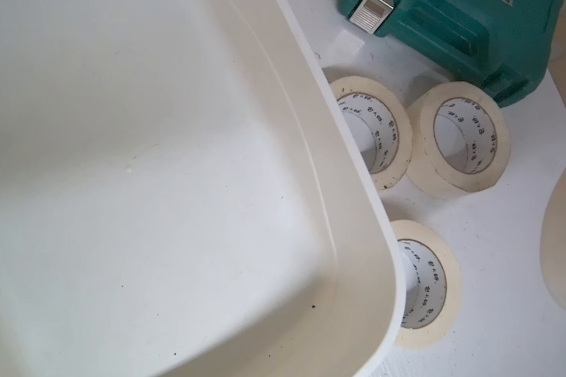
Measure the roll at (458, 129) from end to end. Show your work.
Real span ≈ 11.8 cm
Edges: (458, 82), (459, 196)
Span in pixels = √((459 - 458)² + (196 - 82)²) = 114 px
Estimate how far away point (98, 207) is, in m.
0.300
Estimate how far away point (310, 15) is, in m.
0.371
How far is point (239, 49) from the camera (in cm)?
33.8
